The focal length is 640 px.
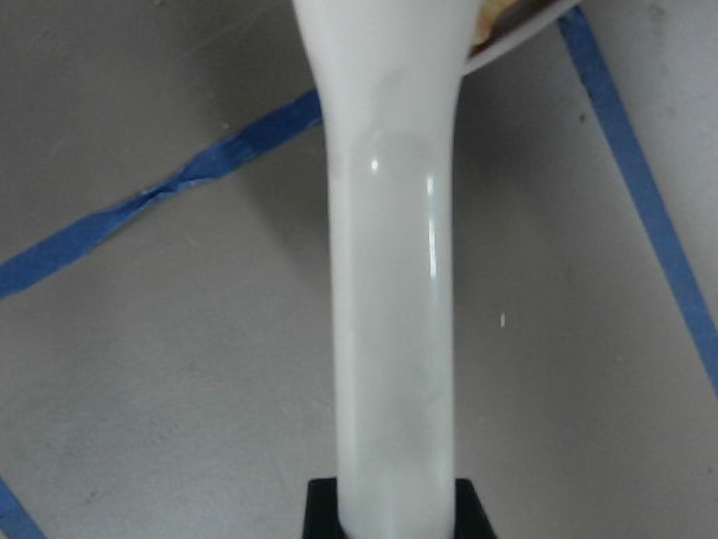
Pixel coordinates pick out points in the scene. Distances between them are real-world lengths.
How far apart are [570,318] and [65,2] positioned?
0.190 m

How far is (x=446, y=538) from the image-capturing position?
0.131 metres

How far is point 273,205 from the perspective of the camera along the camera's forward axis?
20.4 cm

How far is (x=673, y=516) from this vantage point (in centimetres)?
24.6

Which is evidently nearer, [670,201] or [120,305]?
[120,305]

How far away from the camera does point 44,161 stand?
0.189m

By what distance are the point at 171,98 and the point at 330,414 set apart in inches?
4.49

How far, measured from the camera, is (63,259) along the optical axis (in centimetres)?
19.4

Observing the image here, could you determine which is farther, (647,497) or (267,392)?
(647,497)

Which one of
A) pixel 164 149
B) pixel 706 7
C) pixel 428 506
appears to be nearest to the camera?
pixel 428 506

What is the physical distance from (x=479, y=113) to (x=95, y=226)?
0.128 m

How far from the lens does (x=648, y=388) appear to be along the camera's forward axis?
9.35 inches

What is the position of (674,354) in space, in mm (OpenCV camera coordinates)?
(116, 31, 238)

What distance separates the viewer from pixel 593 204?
224 millimetres

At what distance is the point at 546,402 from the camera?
23.1 centimetres

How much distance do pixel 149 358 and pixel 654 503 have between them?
0.640ft

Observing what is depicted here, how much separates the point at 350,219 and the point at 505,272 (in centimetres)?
11.1

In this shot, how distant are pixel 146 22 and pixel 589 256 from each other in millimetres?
163

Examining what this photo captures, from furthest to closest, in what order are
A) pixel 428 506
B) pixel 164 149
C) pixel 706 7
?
pixel 706 7
pixel 164 149
pixel 428 506

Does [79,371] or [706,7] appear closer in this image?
[79,371]

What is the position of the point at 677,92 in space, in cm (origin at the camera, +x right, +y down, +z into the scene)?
(10.9, -6.1, 22.4)

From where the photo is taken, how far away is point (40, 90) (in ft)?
0.609

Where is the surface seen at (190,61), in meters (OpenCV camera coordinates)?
(-0.051, -0.063, 0.193)
